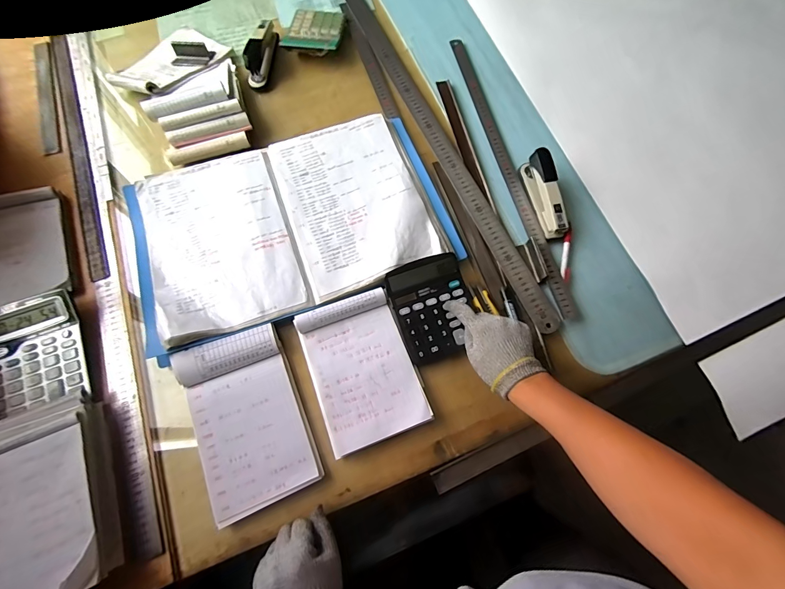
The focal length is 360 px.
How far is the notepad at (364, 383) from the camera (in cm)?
50.8
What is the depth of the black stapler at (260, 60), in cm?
69.0
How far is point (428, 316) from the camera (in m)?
0.52
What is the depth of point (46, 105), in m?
0.69
